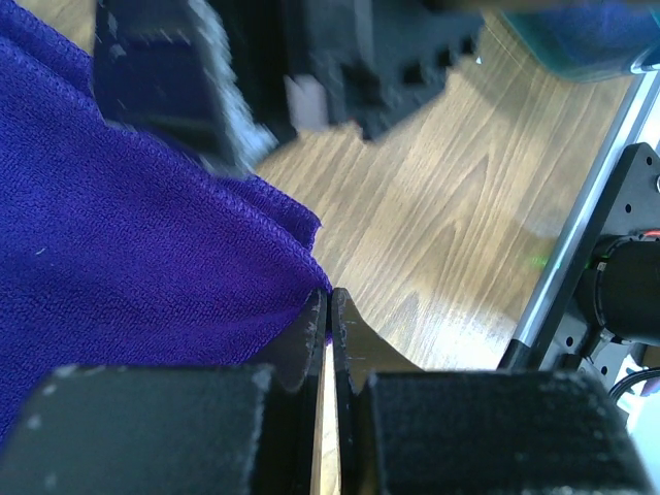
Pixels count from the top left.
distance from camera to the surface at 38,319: 5.7 inches
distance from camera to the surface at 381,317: 8.0 inches
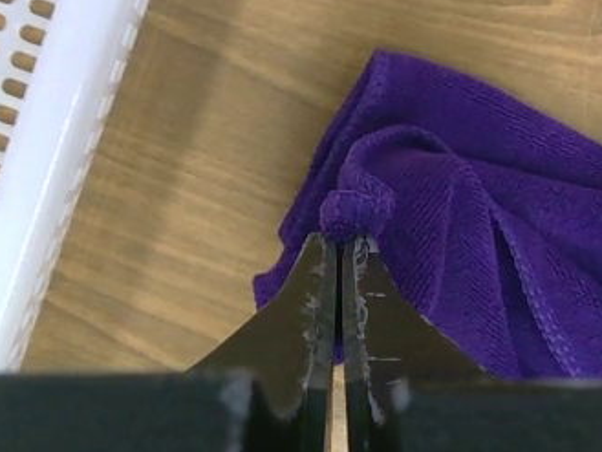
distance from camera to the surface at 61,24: 5.4 inches
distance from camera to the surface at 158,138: 9.6 inches
